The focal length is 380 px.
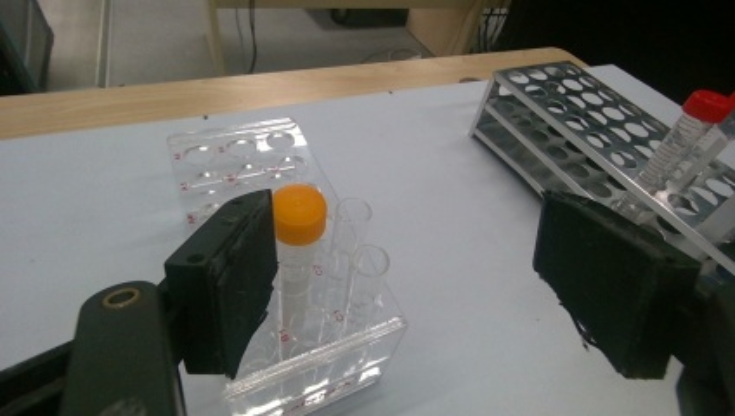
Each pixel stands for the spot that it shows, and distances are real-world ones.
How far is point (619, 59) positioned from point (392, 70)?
896 mm

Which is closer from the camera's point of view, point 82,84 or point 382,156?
point 382,156

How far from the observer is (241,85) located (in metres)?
0.434

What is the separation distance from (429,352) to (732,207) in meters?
0.198

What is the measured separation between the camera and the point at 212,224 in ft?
0.256

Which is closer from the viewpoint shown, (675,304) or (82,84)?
(675,304)

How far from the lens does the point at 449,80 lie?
0.510 m

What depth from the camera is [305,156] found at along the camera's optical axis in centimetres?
22.9

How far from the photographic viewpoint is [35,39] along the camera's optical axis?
1.343 meters

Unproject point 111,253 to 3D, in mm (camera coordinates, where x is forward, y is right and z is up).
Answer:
(244, -167, -30)

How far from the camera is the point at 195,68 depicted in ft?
5.512

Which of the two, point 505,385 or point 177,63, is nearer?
point 505,385

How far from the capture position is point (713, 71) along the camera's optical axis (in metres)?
0.861

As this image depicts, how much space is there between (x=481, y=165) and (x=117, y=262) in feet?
1.006

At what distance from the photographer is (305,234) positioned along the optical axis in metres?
0.131

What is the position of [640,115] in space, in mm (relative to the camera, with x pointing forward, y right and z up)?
(323, 237, 81)

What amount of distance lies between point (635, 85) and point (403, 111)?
0.377 meters
